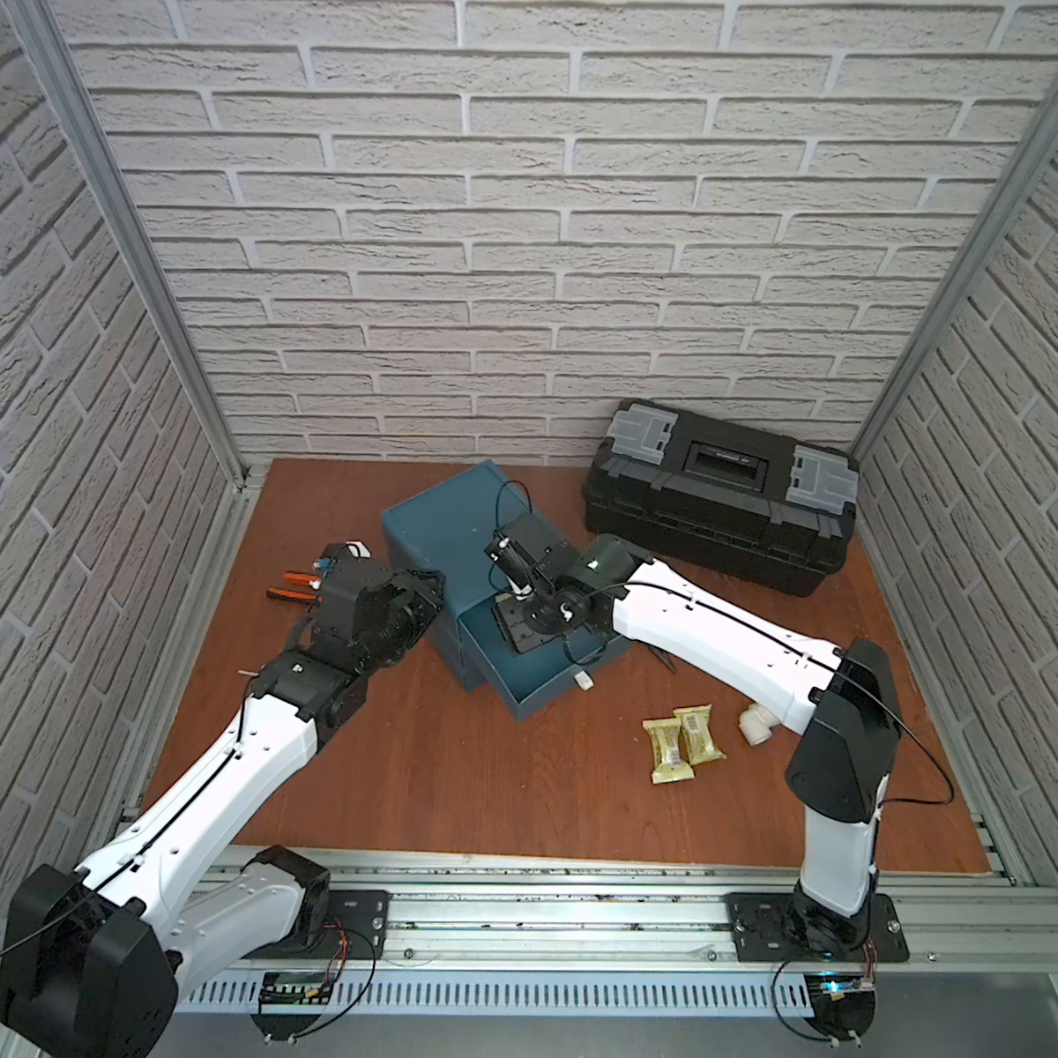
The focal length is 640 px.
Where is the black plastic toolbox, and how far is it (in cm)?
(730, 496), 97.0 cm
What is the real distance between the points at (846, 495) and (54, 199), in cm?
112.3
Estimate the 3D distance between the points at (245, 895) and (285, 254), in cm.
83.3
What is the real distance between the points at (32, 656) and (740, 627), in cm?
77.3
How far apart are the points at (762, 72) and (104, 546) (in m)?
1.029
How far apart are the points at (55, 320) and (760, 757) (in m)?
1.067
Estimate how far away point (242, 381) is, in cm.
111.6
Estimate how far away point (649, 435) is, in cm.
104.5
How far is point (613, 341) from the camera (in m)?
1.055
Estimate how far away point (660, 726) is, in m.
0.897
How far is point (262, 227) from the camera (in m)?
0.913
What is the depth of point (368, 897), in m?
0.769
